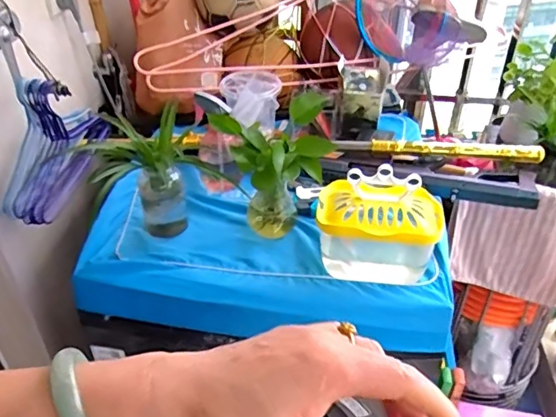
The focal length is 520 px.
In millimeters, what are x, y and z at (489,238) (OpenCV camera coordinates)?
(442, 63, 1089)

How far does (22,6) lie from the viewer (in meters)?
0.967

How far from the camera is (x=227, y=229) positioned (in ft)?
2.989

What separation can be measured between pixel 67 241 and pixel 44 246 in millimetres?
46

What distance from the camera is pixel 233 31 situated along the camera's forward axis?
116.3 centimetres

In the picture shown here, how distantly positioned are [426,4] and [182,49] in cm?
57.4

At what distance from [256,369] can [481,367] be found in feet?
3.703

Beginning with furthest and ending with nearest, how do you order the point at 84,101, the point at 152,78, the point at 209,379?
1. the point at 84,101
2. the point at 152,78
3. the point at 209,379

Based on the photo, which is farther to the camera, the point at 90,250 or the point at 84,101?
the point at 84,101

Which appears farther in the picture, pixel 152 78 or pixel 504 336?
pixel 504 336

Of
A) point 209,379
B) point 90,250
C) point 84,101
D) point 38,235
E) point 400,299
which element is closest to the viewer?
point 209,379

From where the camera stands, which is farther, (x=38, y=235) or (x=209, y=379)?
(x=38, y=235)

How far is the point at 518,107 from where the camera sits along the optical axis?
1.118 metres

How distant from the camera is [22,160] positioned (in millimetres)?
902

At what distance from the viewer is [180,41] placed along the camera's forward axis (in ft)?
3.662

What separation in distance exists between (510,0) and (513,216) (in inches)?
22.65

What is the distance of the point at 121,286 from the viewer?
0.819 meters

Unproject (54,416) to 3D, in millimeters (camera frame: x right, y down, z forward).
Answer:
(-109, 102, 255)

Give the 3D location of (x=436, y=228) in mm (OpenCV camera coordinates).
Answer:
(230, 29, 754)

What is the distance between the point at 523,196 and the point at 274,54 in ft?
2.161

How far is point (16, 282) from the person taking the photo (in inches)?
40.61

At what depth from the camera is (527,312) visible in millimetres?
1234

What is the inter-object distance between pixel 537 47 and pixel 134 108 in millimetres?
946
